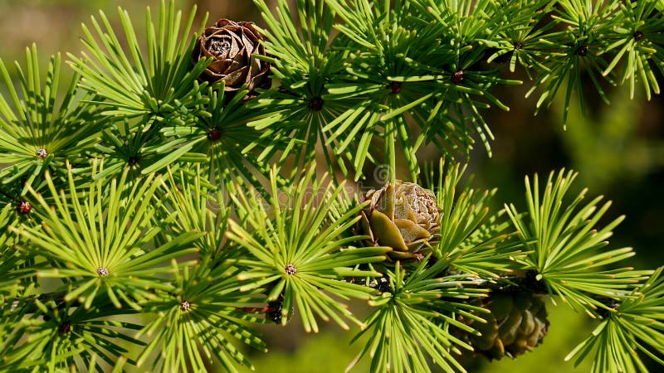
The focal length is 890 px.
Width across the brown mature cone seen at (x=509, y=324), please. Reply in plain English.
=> Around 2.4 centimeters across.
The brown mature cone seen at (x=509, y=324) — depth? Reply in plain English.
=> Estimated at 25.0 centimeters.
